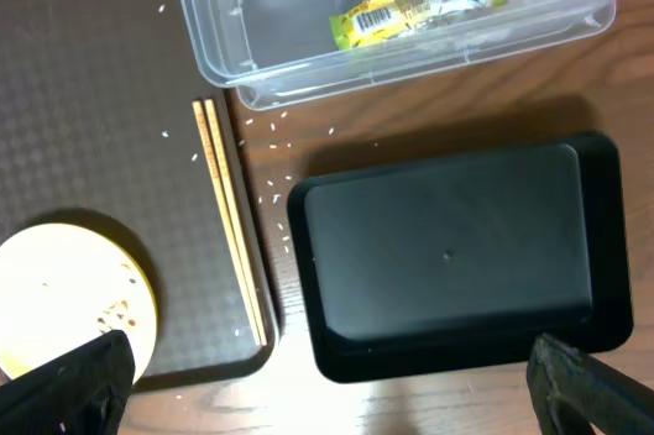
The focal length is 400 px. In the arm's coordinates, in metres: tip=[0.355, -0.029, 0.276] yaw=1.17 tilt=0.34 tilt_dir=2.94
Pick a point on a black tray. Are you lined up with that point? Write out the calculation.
Black tray: at (461, 258)
Going straight down, the gripper lands at: (348, 229)
Error right in the picture: about 0.105 m
Error up in the picture: about -0.026 m
Picture right, in the arm's axes = (cos(yaw), sin(yaw)) = (cos(1.17), sin(1.17)) = (0.390, 0.921)
Picture up, in the arm's axes = (-sin(yaw), cos(yaw)) = (-0.921, 0.390)
Move = error right * picture right + error up * picture up = 0.105 * (0.390, 0.921) + (-0.026) * (-0.921, 0.390) = (0.065, 0.087) m
Target = tip + move = (0.355, -0.029) + (0.065, 0.087) = (0.420, 0.058) m
Length of the move = sqrt(0.065^2 + 0.087^2) = 0.109 m
Lined up (within 0.02 m)? 0.109 >= 0.02, so no
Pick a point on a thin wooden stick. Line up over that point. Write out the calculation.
Thin wooden stick: at (195, 104)
Going straight down, the gripper lands at: (348, 229)
Error right in the picture: about -0.141 m
Error up in the picture: about 0.115 m
Picture right, in the arm's axes = (cos(yaw), sin(yaw)) = (cos(1.17), sin(1.17)) = (0.390, 0.921)
Picture up, in the arm's axes = (-sin(yaw), cos(yaw)) = (-0.921, 0.390)
Move = error right * picture right + error up * picture up = -0.141 * (0.390, 0.921) + 0.115 * (-0.921, 0.390) = (-0.161, -0.085) m
Target = tip + move = (0.355, -0.029) + (-0.161, -0.085) = (0.194, -0.114) m
Length of the move = sqrt((-0.161)^2 + (-0.085)^2) = 0.182 m
Already lined up (within 0.02 m)? 0.182 >= 0.02, so no
